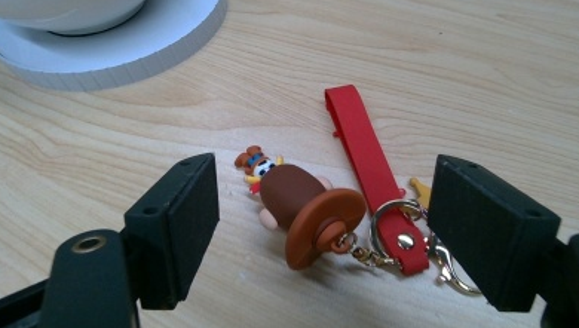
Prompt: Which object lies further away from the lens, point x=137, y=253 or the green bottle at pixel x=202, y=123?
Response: I can't answer that: there isn't a green bottle in the photo.

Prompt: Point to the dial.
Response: I'd need a view that shows the dial, and this one doesn't.

Prompt: Is the keychain at pixel x=318, y=215 nearer than 6 inches to the camera or not? (yes/no)
Response: yes

